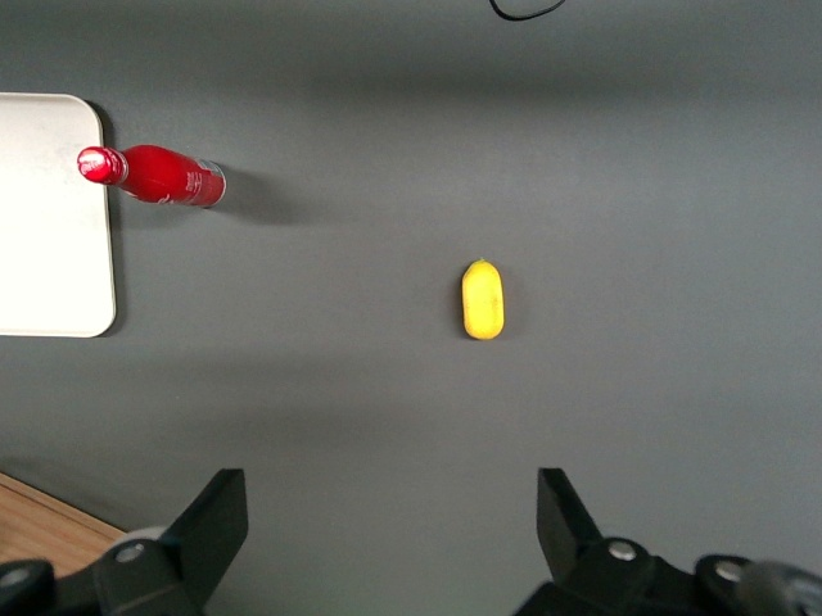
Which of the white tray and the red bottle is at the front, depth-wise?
The red bottle is closer to the camera.
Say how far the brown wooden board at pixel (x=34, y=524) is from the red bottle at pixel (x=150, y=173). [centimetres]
Close to 46.1 centimeters.
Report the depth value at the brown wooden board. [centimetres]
57.8 centimeters.
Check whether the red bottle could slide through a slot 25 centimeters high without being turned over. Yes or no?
Yes.
